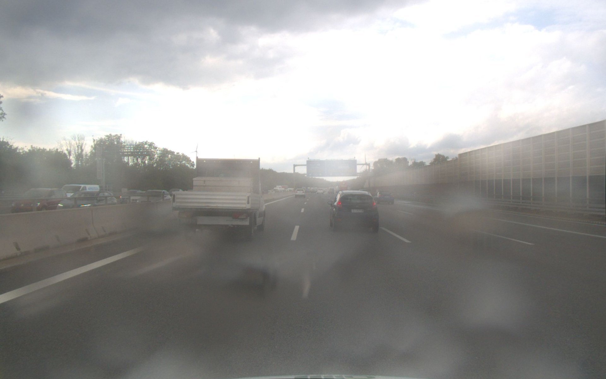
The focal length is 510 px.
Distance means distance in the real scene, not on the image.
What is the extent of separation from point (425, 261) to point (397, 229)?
8.98 m

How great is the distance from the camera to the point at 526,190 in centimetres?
4067

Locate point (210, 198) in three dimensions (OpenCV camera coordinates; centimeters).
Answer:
(-225, 27, 1171)

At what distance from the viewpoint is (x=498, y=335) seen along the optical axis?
18.2 ft

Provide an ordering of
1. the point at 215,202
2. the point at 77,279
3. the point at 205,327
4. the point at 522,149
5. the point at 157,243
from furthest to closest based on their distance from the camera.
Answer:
the point at 522,149 → the point at 157,243 → the point at 215,202 → the point at 77,279 → the point at 205,327

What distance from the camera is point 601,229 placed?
72.4 ft

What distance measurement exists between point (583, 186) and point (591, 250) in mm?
20768

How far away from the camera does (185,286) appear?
7.97 metres

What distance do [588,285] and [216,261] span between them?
694 cm

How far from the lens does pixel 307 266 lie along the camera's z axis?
1015 centimetres

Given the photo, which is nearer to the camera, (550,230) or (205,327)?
(205,327)

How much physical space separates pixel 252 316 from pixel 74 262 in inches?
224

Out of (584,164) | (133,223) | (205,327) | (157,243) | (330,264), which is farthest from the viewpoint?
(584,164)

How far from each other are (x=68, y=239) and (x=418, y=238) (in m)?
10.2

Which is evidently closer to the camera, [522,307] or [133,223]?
[522,307]

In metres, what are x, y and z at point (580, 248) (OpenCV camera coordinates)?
(7.71, 1.66, 14.41)

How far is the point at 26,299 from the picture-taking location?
22.5ft

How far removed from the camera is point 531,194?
39765mm

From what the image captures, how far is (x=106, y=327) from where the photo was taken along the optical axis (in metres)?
5.58

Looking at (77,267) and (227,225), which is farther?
(227,225)

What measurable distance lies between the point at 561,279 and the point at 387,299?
395cm

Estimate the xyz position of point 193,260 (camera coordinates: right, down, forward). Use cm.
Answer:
(-244, 149, 1083)

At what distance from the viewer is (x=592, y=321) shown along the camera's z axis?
617 cm
